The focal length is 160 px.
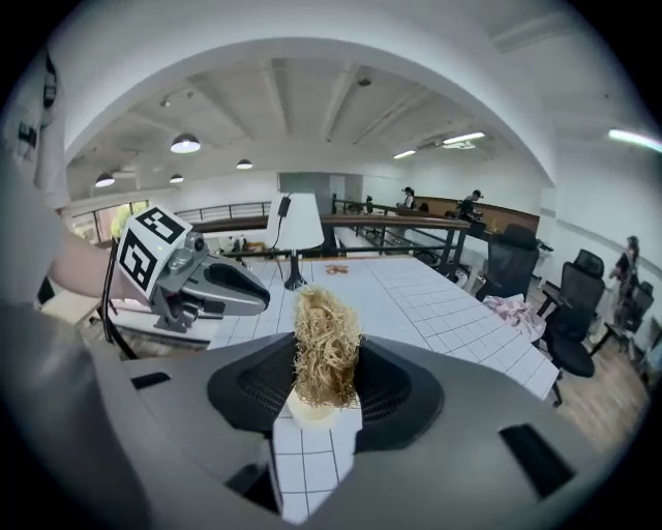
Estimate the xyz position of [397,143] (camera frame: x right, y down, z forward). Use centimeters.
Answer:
(246.7, -410.8, 450.2)

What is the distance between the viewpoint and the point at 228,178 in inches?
207.66

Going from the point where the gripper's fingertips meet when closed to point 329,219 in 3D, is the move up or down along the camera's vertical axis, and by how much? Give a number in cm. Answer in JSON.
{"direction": "up", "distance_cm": 30.2}

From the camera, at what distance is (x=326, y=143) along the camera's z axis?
5171 millimetres

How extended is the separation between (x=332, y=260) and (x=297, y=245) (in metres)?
0.449

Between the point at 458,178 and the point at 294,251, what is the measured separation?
18.852ft

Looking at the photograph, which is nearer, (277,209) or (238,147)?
(277,209)

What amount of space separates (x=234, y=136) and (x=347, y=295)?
664.5cm

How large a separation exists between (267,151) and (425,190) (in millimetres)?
6209

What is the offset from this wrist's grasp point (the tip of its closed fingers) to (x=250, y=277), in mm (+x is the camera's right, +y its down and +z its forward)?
(-108, -26, 113)

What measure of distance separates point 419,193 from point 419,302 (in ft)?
21.582

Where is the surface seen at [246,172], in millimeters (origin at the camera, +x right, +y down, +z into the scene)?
(-3186, -3444, 5296)

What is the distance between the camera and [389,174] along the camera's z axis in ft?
19.307

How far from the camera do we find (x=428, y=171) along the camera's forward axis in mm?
4759

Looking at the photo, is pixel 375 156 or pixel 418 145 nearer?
pixel 418 145

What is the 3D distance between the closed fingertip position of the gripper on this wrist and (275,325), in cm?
39.5

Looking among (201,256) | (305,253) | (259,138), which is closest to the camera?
(201,256)

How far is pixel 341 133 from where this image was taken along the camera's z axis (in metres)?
4.530

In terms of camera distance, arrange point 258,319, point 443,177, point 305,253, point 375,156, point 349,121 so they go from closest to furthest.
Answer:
point 258,319 < point 305,253 < point 349,121 < point 443,177 < point 375,156

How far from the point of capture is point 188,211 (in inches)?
213.55

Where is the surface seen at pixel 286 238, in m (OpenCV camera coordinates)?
(-0.131, -0.067, 0.480)

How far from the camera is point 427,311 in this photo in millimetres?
496

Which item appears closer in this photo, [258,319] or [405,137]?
[258,319]

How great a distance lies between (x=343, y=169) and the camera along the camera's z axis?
18.609 feet

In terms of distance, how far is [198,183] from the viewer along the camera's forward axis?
16.633ft

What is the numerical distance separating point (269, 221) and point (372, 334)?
0.486 metres

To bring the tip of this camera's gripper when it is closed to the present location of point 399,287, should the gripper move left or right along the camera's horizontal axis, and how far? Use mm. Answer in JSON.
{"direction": "right", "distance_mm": 324}
